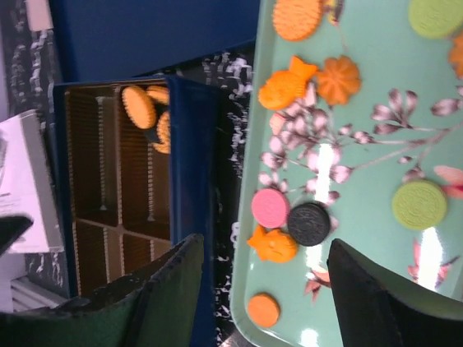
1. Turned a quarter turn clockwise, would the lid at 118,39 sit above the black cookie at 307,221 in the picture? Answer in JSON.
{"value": "yes"}
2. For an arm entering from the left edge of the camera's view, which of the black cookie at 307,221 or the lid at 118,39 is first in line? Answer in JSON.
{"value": "the lid"}
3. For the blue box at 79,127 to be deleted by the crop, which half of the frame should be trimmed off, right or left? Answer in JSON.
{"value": "left"}
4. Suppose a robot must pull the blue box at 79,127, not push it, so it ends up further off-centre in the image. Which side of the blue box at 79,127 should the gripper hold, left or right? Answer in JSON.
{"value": "left"}
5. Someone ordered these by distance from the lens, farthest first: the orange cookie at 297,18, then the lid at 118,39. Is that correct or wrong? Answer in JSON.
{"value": "wrong"}
